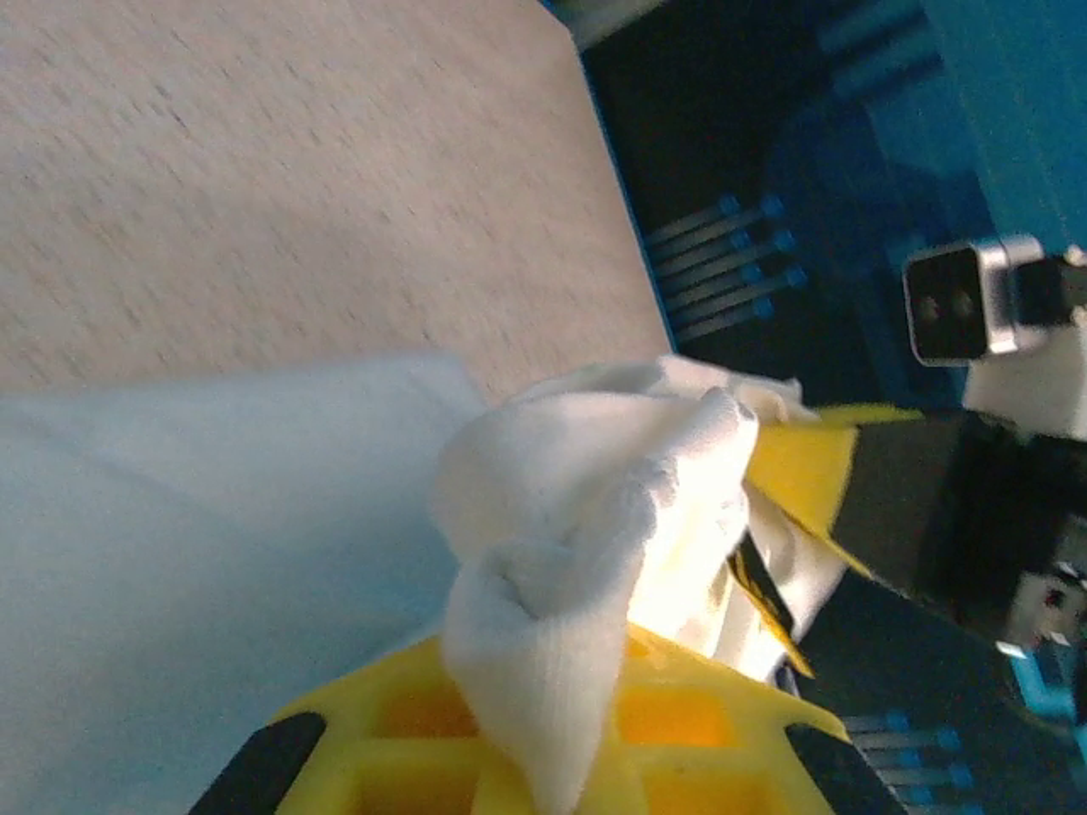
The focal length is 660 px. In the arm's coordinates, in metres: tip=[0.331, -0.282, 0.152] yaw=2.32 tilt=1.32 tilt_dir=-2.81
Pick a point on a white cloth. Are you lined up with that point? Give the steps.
White cloth: pixel (552, 500)
Where the gripper would land if lowered straight down: (58, 731)
Gap right in the picture ≈ -0.013 m, ignoring height (the point only appears right of the landing spot because of the viewpoint)
Gap up in the picture ≈ 0.016 m
Picture right, in the arm's axes = (cos(yaw), sin(yaw)) = (cos(2.32), sin(2.32)) = (-0.681, 0.732)
Picture up, in the arm's axes = (-sin(yaw), cos(yaw)) = (-0.732, -0.681)
Move = gap right * picture right + gap up * picture up = -0.013 * (-0.681, 0.732) + 0.016 * (-0.732, -0.681) = (-0.003, -0.020) m
Target = tip + move = (0.331, -0.282) + (-0.003, -0.020) = (0.328, -0.302) m
Length of the move = sqrt((-0.003)^2 + (-0.020)^2) = 0.02022 m
Lined up (within 0.02 m)? 0.02022 >= 0.02, so no
